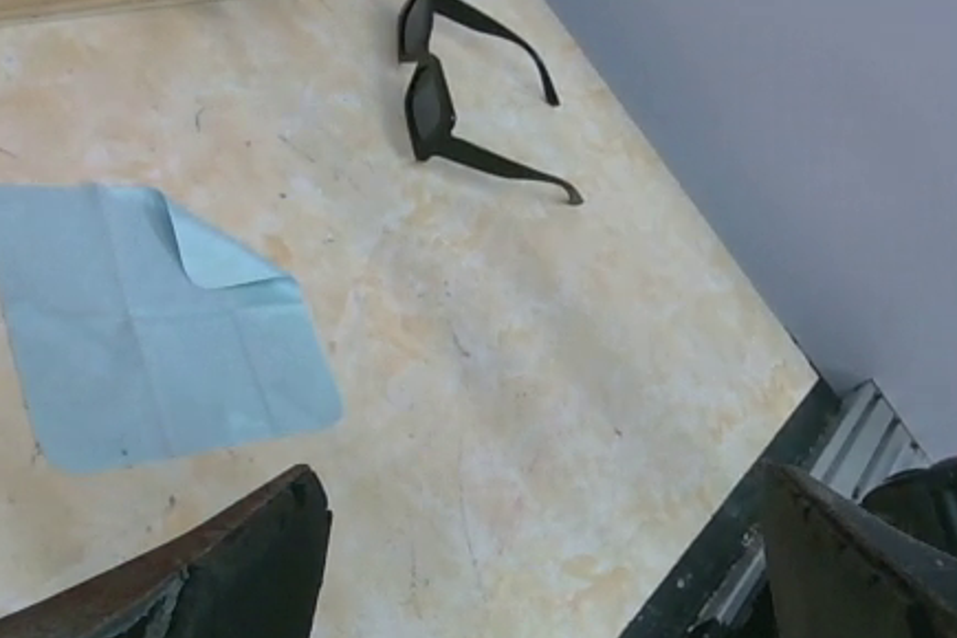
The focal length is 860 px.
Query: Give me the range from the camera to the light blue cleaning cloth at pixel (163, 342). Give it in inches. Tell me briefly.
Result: The camera is separated from the light blue cleaning cloth at pixel (163, 342) by 15 inches.
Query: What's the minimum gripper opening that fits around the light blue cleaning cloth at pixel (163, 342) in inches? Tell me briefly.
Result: The light blue cleaning cloth at pixel (163, 342) has a width of 5 inches.
